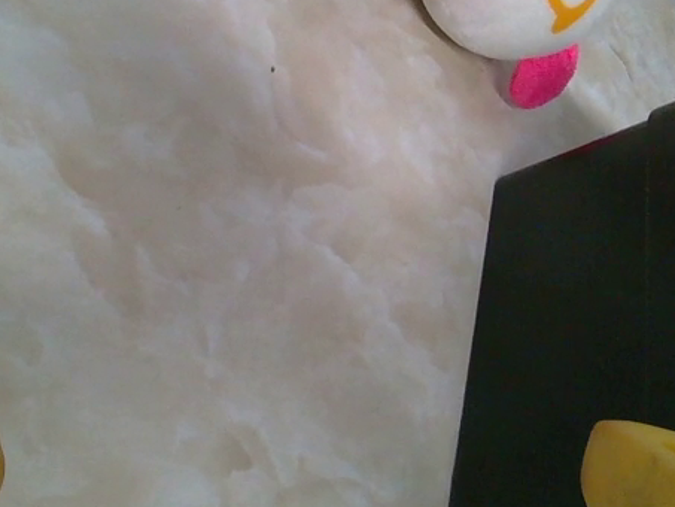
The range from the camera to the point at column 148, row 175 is 176 millimeters.
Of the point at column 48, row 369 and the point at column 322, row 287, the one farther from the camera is the point at column 322, row 287.
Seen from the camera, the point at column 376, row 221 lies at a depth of 228 millimeters.
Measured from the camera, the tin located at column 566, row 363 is 206 millimeters away.
